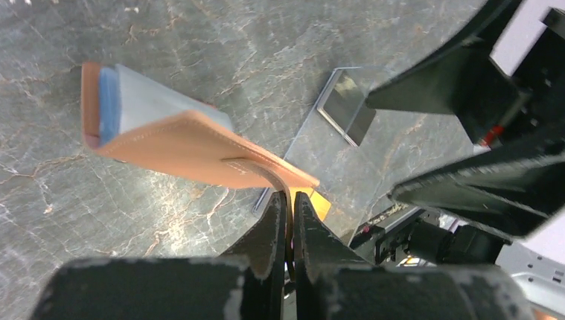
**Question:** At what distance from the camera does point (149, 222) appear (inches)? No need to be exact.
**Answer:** Roughly 11in from the viewpoint.

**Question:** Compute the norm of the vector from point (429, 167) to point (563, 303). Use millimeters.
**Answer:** Roughly 267mm.

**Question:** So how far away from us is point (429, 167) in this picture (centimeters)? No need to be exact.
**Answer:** 58cm, roughly.

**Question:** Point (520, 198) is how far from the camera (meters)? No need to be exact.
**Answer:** I'd say 0.17m.

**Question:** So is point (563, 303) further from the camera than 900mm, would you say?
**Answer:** No.

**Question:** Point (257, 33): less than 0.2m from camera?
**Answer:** No.

